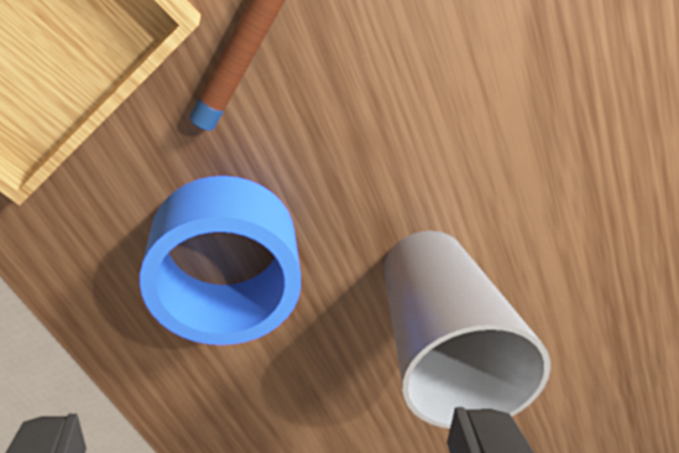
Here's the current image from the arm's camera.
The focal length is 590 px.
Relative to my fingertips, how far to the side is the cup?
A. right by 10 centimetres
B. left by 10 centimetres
A. right by 10 centimetres
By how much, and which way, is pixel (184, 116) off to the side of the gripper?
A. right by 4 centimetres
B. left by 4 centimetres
B. left by 4 centimetres
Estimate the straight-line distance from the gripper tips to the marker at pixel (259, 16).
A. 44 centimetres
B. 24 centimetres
B. 24 centimetres
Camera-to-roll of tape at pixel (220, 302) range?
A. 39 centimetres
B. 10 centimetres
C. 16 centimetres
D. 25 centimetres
A. 39 centimetres
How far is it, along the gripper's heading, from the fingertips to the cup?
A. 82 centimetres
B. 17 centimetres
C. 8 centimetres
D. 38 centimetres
B. 17 centimetres
